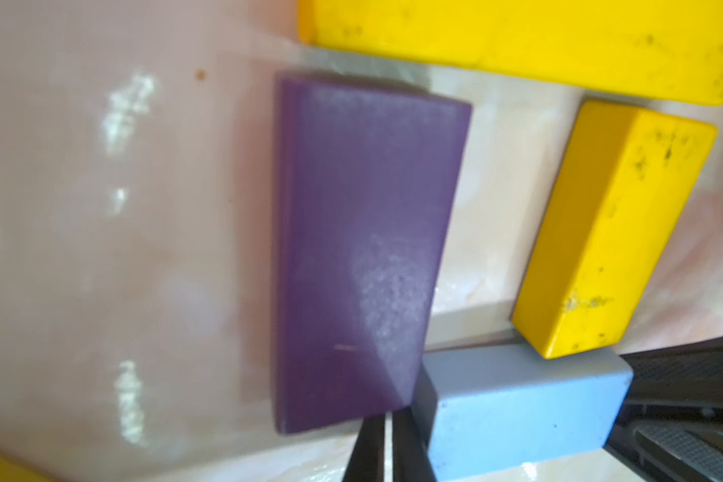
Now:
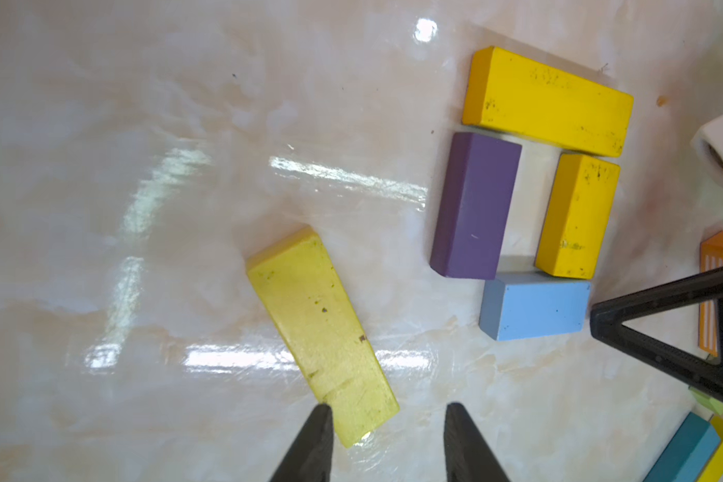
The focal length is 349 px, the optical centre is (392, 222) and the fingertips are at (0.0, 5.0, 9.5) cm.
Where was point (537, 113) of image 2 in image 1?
out of view
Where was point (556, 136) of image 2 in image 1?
[575, 67]
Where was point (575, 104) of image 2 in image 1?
out of view
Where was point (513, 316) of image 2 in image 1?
[456, 448]
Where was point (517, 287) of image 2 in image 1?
[465, 400]
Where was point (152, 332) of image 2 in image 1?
out of view
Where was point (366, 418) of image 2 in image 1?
out of view
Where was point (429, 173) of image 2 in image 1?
[225, 183]
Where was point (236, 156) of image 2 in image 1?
out of view
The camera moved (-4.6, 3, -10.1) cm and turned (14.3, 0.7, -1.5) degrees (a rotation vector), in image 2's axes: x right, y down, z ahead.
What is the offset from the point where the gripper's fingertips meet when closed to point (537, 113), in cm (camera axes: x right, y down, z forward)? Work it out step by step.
In image 1: out of view, so can't triangulate
Depth by eye ~ 15.5 cm
Right of the camera ~ 6.5 cm
Down from the camera ~ -4.6 cm
From the fingertips = (right, down, depth) - fingertips = (6.5, -4.6, 15.5) - (0.0, 5.0, 9.5) = (6.5, -9.6, 6.0) cm
Between the fingers? no
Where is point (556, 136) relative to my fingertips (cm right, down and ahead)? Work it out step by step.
In image 1: (575, 67)
Lens distortion: small
Without the rotation = (575, 67) rotated by (-14.3, -0.7, 1.5) degrees = (559, 168)
Shift in y = 168 - 136 = 32 px
Pixels from centre = 168 - 222 = -54 px
Depth = (focal length * move down - pixels from centre * move ahead) / shift = (349 * 3 - (-54) * (-10.1)) / 32 = (1047 - 545.4) / 32 = 501.6 / 32 = 15.7 cm
Right of the camera ~ 7.4 cm
Down from the camera ~ -3.7 cm
From the fingertips = (right, down, depth) - fingertips = (7.4, -3.7, 15.7) - (0.0, 5.0, 9.5) = (7.4, -8.7, 6.2) cm
Between the fingers? no
